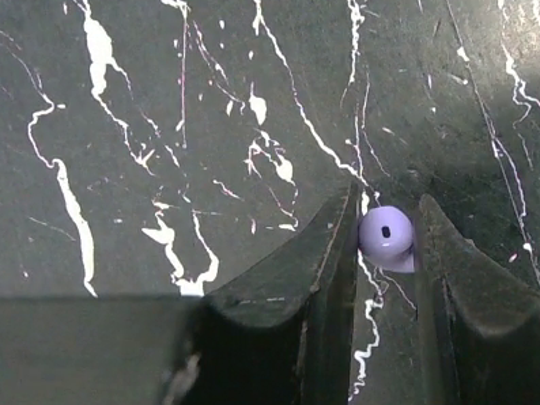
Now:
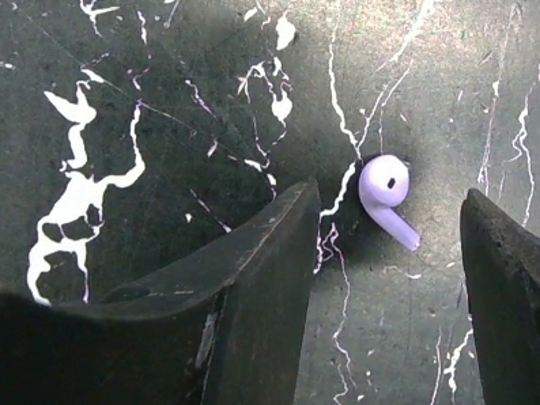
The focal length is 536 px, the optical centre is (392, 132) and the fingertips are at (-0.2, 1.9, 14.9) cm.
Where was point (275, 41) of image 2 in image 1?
[255, 118]
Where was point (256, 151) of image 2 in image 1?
[283, 215]
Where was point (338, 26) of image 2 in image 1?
[293, 80]
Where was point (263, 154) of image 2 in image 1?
[289, 215]
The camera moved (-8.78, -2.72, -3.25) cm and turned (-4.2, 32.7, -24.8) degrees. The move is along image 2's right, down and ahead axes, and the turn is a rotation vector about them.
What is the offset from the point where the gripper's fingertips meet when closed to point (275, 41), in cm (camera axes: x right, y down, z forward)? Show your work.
In image 1: (255, 118)
Lens distortion: small
Without the rotation = (255, 118) rotated by (4.2, -32.7, 24.8) degrees = (-132, -100)
Shift in x = -132 - 275 = -407 px
Pixels from centre = -132 - 392 = -524 px
Depth = (focal length * move right - pixels from centre * move ahead) / shift = (536 * (-8.78) - (-524) * (-3.25)) / (-407) = (-4706.08 - 1703) / (-407) = -6409.08 / (-407) = 15.7 cm
Right of the camera = (x - centre x) * depth / focal length = (275 - 392) * 15.7 / 536 = -3.4 cm
Down from the camera = (y - centre y) * depth / focal length = (41 - 132) * 15.7 / 536 = -2.7 cm
From the fingertips = (right, down, depth) - fingertips = (-3.4, -2.7, 15.7) - (-0.2, 1.9, 14.9) = (-3.2, -4.6, 0.8) cm
If I closed now, would that point be between the fingertips? no
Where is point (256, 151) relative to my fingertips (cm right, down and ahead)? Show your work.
In image 1: (283, 215)
Lens distortion: small
Without the rotation = (283, 215) rotated by (4.2, -32.7, 24.8) degrees = (-145, 42)
Shift in x = -145 - 256 = -401 px
Pixels from centre = -145 - 392 = -537 px
Depth = (focal length * move right - pixels from centre * move ahead) / shift = (536 * (-8.78) - (-537) * (-3.25)) / (-401) = (-4706.08 - 1745.25) / (-401) = -6451.33 / (-401) = 16.1 cm
Right of the camera = (x - centre x) * depth / focal length = (256 - 392) * 16.1 / 536 = -4.1 cm
Down from the camera = (y - centre y) * depth / focal length = (151 - 132) * 16.1 / 536 = 0.6 cm
From the fingertips = (right, down, depth) - fingertips = (-4.1, 0.6, 16.1) - (-0.2, 1.9, 14.9) = (-3.9, -1.3, 1.2) cm
If I closed now, would that point be between the fingertips? no
